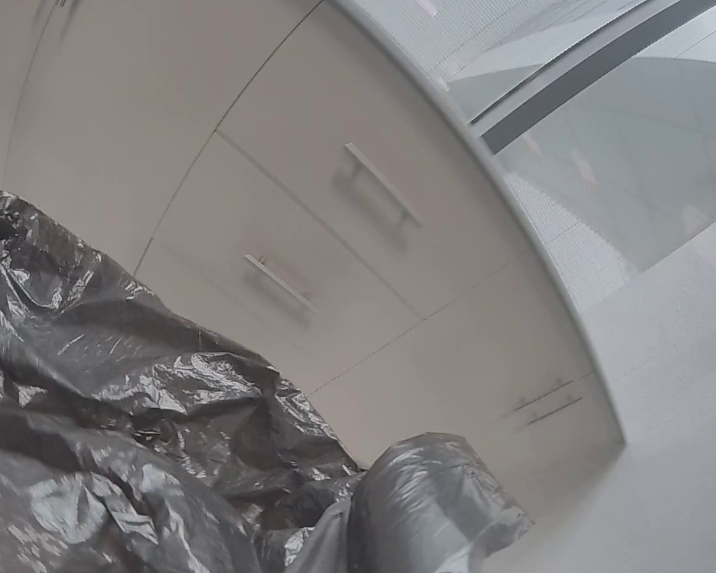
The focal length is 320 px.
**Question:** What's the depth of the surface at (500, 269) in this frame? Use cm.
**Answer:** 49.3 centimetres

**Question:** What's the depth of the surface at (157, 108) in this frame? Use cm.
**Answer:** 38.9 centimetres

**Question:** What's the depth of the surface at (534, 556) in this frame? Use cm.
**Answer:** 67.5 centimetres

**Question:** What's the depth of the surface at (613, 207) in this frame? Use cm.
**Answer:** 89.6 centimetres

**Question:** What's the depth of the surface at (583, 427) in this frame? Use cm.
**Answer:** 70.0 centimetres

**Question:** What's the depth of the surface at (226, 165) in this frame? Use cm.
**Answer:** 43.4 centimetres

